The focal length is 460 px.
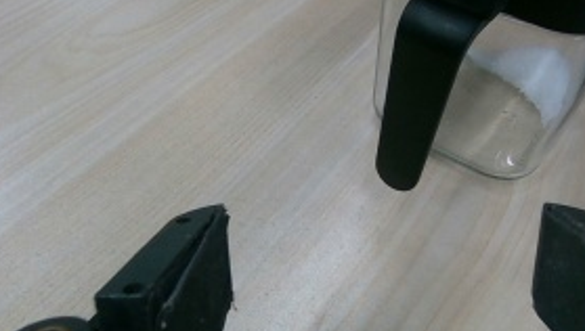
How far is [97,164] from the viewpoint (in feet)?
0.609

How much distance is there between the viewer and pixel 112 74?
220mm

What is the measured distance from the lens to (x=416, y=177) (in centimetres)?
13.5

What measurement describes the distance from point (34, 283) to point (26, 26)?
151 millimetres

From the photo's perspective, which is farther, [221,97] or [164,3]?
[164,3]

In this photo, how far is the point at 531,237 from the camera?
0.151 meters

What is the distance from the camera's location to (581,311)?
7.5cm

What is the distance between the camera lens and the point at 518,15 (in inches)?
4.44

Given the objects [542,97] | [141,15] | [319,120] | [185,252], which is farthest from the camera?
[141,15]

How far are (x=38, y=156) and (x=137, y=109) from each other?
0.134 ft

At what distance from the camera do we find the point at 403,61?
0.381 feet

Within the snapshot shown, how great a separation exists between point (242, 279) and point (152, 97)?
100 mm

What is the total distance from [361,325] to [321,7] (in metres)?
0.175

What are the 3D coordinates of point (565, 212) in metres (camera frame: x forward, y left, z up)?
(0.085, -0.055, -0.009)

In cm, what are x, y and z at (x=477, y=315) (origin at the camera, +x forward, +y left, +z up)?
(13.5, -5.8, -4.7)

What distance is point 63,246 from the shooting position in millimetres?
162

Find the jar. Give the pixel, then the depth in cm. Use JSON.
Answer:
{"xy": [491, 95], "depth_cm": 14.1}

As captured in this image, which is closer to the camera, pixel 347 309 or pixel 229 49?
pixel 347 309
